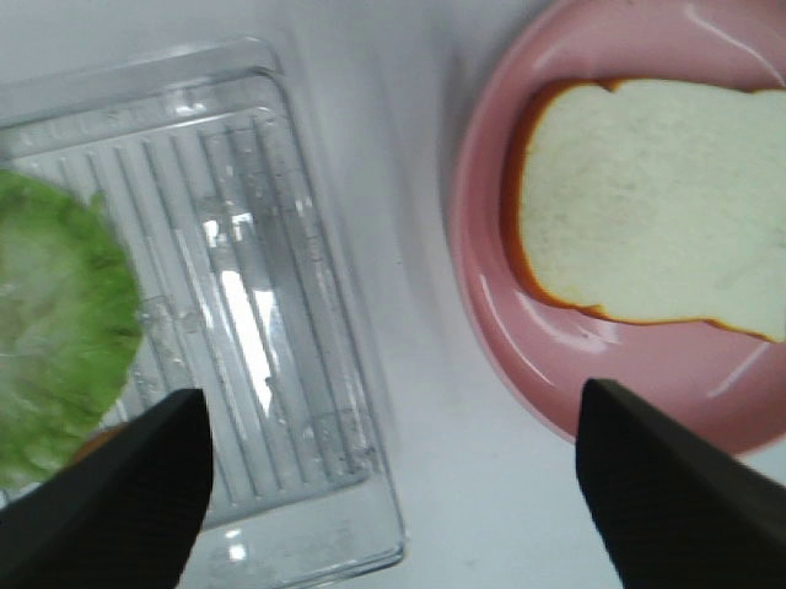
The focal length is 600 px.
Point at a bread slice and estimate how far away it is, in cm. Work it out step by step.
Pixel: (645, 207)
Edge pixels: (639, 322), (661, 80)
Span in pixels = √((661 - 639)² + (322 - 80)²) = 243 px
Actual span ≈ 10.0 cm
Depth = focal length · actual span / span in pixels = 600 · 10.0 / 243 = 24.7 cm
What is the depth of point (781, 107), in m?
0.252
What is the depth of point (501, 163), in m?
0.258
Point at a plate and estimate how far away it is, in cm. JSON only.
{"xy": [716, 379], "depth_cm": 29.0}
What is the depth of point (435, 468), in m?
0.285
